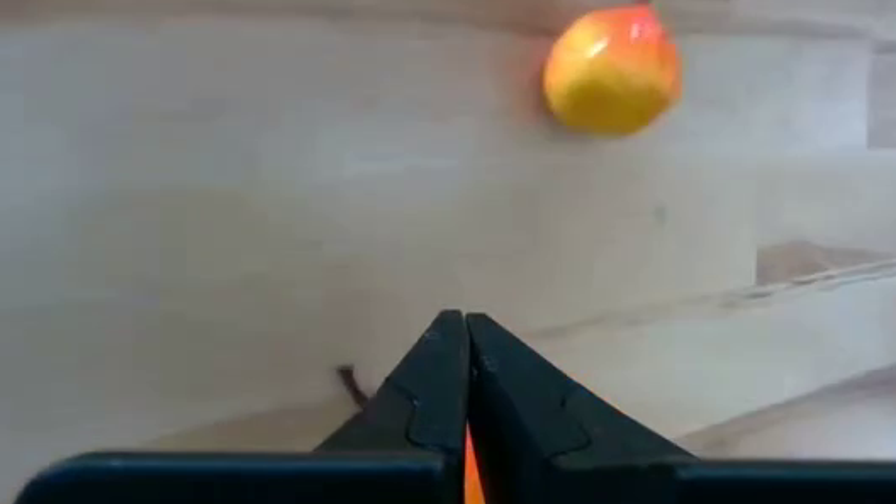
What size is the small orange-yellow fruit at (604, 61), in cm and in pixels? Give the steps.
Real size ≈ 2.9 cm
Edge pixels: (583, 18), (639, 129)
Size in the image = sqrt((639 - 583)^2 + (129 - 18)^2) = 124 px
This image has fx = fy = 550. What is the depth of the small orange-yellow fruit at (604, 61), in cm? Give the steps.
Depth = focal length * real size / size in the image = 550 * 2.9 / 124 = 12.9 cm
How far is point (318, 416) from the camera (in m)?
0.12
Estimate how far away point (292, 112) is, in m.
0.12
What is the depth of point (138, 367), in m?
0.11
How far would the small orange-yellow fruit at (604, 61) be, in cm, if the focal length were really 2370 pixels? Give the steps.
Depth = focal length * real size / size in the image = 2370 * 2.9 / 124 = 55.4 cm
